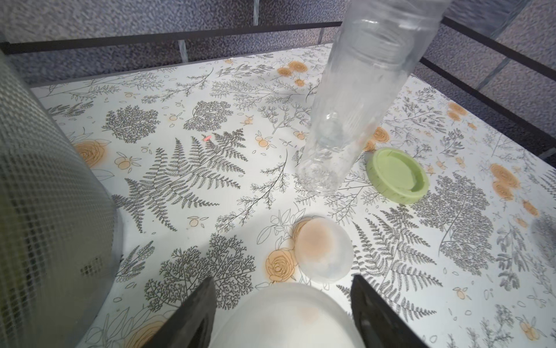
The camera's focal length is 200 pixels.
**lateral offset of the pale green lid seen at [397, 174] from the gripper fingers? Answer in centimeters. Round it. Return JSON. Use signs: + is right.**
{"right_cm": 16}

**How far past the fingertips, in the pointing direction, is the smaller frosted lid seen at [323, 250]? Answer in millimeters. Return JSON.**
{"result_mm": 73}

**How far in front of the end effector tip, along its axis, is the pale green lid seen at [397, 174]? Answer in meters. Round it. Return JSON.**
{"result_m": 0.17}

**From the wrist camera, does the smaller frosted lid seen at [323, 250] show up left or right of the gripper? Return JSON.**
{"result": "right"}

